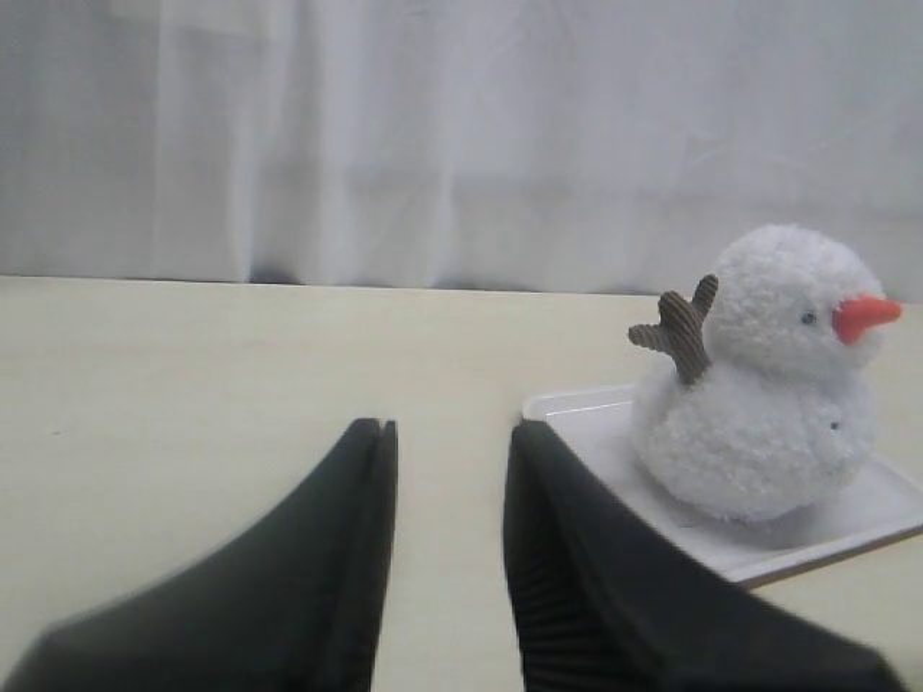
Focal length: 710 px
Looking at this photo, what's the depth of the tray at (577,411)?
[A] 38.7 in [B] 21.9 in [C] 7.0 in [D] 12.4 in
[B]
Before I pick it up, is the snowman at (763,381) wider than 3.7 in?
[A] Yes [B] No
[A]
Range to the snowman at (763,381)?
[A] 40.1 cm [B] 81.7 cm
[A]
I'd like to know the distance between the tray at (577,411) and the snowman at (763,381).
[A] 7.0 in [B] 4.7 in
[A]
